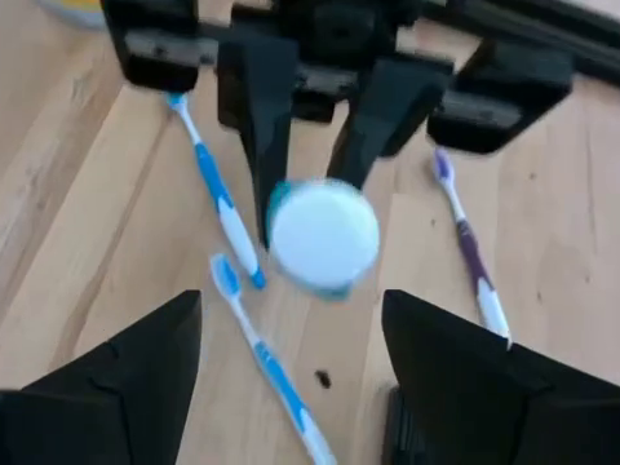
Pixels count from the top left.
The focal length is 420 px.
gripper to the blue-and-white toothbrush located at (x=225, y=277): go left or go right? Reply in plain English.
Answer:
In this image, the blue-and-white toothbrush located at (x=225, y=277) sits on the gripper's left.
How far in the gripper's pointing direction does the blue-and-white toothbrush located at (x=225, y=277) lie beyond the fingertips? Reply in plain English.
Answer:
The gripper's remaining advance to be level with the blue-and-white toothbrush located at (x=225, y=277) is 6.5 inches.
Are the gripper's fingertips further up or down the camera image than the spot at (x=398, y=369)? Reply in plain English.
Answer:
In the camera image, the gripper's fingertips appear further up.
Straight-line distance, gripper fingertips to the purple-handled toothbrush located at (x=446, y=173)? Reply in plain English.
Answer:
Distance from the claw tips to the purple-handled toothbrush located at (x=446, y=173) is estimated at 11.3 inches.
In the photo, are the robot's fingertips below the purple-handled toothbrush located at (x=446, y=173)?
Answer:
Yes.
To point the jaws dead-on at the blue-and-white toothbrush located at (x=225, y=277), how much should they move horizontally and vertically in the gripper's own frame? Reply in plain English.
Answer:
The in-plane displacement from the gripper axis to the blue-and-white toothbrush located at (x=225, y=277) amounts to 1.1 inches left and 2.9 inches down.
